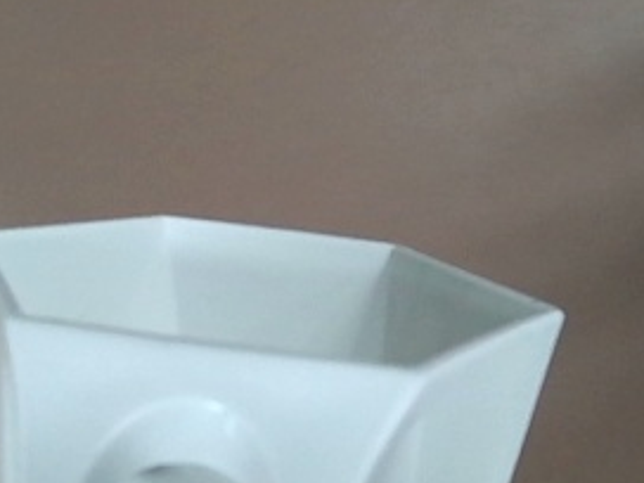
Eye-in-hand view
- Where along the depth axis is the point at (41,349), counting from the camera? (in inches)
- 3.7in
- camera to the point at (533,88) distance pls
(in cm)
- 53.0cm
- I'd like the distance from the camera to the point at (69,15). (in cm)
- 50.6cm
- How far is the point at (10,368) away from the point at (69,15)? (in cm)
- 44.4cm
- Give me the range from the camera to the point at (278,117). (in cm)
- 51.6cm
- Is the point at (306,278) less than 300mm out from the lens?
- Yes
